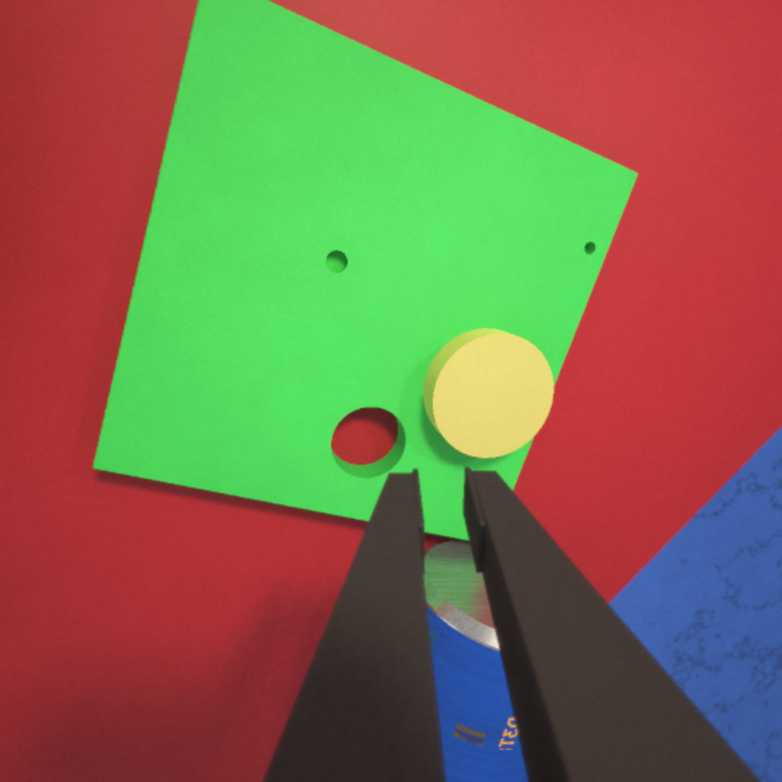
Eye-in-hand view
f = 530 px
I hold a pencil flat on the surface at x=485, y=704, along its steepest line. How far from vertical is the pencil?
69 degrees
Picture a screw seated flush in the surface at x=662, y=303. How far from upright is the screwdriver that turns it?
0 degrees
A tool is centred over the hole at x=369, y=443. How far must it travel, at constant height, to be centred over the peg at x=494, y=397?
0.05 m
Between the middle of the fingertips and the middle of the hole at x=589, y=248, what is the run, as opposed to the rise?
0.11 m
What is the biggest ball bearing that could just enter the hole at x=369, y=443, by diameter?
0.03 m
